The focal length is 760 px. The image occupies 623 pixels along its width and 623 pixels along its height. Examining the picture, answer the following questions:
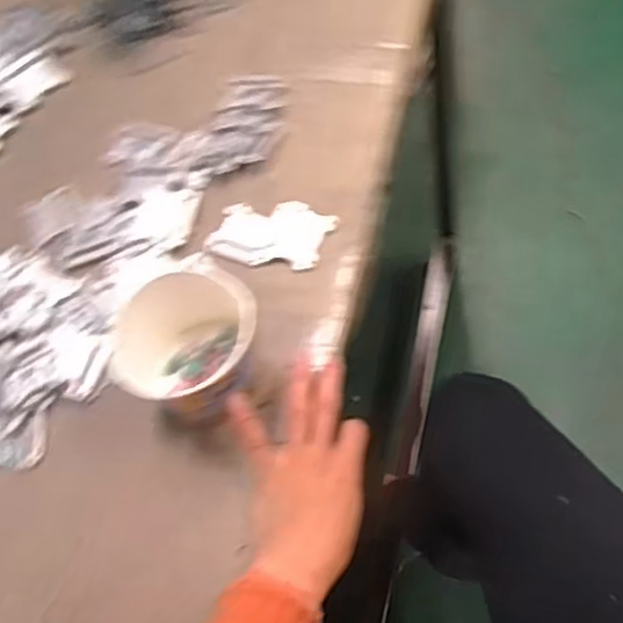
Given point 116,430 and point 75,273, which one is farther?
point 75,273

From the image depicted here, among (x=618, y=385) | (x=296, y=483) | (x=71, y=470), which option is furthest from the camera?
(x=618, y=385)

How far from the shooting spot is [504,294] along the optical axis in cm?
146.6

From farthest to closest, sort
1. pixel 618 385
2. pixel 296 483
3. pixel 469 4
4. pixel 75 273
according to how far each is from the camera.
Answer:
pixel 469 4 → pixel 618 385 → pixel 75 273 → pixel 296 483

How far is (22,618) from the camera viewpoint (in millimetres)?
512

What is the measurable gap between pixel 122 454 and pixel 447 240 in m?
0.94

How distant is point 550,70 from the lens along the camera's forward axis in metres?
1.83

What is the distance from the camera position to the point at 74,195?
2.296 feet

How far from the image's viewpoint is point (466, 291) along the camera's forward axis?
4.870 feet

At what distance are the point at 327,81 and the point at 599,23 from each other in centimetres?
141.7

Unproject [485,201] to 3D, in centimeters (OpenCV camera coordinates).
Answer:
(36.5, -22.4, 157.4)

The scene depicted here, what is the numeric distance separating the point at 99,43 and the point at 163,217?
218 mm

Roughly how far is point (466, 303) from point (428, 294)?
13.6 cm

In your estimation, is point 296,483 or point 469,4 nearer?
point 296,483

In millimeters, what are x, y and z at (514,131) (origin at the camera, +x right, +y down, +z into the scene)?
(470, -405, 1750)

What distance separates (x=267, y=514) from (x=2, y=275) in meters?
0.29

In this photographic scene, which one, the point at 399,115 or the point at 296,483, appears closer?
the point at 296,483

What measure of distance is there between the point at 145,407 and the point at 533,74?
1543mm

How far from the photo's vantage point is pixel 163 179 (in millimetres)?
671

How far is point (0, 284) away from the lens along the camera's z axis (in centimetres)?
62.0

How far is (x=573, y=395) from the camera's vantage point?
1.33 m

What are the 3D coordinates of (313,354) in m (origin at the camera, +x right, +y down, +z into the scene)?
(0.004, 0.034, 0.570)

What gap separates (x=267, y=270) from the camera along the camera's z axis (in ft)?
2.00
